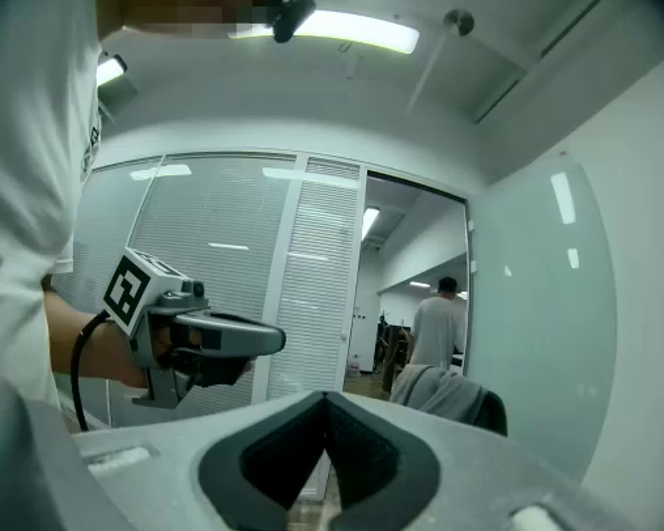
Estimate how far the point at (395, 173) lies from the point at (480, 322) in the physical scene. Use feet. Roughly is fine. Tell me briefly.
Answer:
About 4 ft, straight-line.
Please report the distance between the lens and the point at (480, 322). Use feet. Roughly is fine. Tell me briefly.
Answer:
Maybe 4 ft.
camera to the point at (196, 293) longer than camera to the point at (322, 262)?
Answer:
No
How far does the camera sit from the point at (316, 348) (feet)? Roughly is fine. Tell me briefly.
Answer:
Maybe 4 ft.
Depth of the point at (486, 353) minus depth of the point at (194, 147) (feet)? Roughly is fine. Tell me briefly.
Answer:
Just about -1 ft.
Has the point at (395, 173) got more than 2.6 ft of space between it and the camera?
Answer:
Yes
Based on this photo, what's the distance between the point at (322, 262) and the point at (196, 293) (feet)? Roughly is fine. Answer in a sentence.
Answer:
That's roughly 4 ft.
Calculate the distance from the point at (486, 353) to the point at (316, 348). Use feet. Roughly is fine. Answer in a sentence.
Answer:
I'd say 4 ft.
